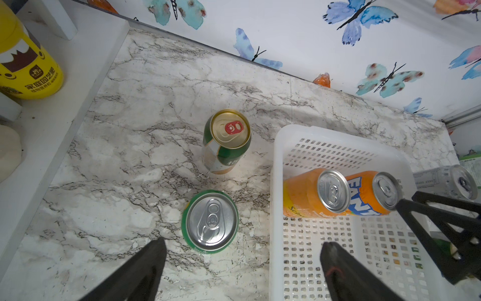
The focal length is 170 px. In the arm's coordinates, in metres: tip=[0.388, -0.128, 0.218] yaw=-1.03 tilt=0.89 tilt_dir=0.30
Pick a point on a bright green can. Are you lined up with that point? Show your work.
Bright green can: pixel (211, 213)
Where the gripper would land, going straight down: (218, 239)
Error right in the picture ≈ -0.009 m
Error up in the picture ≈ 0.023 m
Picture right, in the arm's axes = (cos(yaw), sin(yaw)) = (cos(-1.03), sin(-1.03)) = (0.515, -0.857)
Picture up, in the arm's axes = (-sin(yaw), cos(yaw)) = (0.857, 0.515)
Move = error right × picture right + error up × picture up = -0.009 × (0.515, -0.857) + 0.023 × (0.857, 0.515) = (0.015, 0.020) m
New position = tip + move = (0.388, -0.128) + (0.015, 0.020) = (0.403, -0.108) m
Length of the move = √(0.015² + 0.020²) = 0.025 m
Lined up (within 0.02 m)? 0.025 ≥ 0.02, so no
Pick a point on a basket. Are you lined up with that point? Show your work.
Basket: pixel (379, 240)
Where the gripper would land, going straight down: (218, 239)
Error right in the picture ≈ 0.301 m
Error up in the picture ≈ -0.011 m
Picture right, in the arm's axes = (cos(yaw), sin(yaw)) = (cos(-1.03), sin(-1.03)) = (0.515, -0.857)
Picture up, in the arm's axes = (-sin(yaw), cos(yaw)) = (0.857, 0.515)
Move = error right × picture right + error up × picture up = 0.301 × (0.515, -0.857) + (-0.011) × (0.857, 0.515) = (0.146, -0.264) m
New position = tip + move = (0.388, -0.128) + (0.146, -0.264) = (0.534, -0.392) m
Length of the move = √(0.146² + (-0.264)²) = 0.302 m
Lined up (within 0.02 m)? 0.302 ≥ 0.02, so no
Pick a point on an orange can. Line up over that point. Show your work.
Orange can: pixel (316, 191)
Where the gripper would land, going straight down: (218, 239)
Error right in the picture ≈ 0.120 m
Error up in the picture ≈ 0.050 m
Picture right, in the arm's axes = (cos(yaw), sin(yaw)) = (cos(-1.03), sin(-1.03)) = (0.515, -0.857)
Picture up, in the arm's axes = (-sin(yaw), cos(yaw)) = (0.857, 0.515)
Move = error right × picture right + error up × picture up = 0.120 × (0.515, -0.857) + 0.050 × (0.857, 0.515) = (0.105, -0.077) m
New position = tip + move = (0.388, -0.128) + (0.105, -0.077) = (0.493, -0.205) m
Length of the move = √(0.105² + (-0.077)²) = 0.130 m
Lined up before moving (within 0.02 m)? 0.130 ≥ 0.02, so no
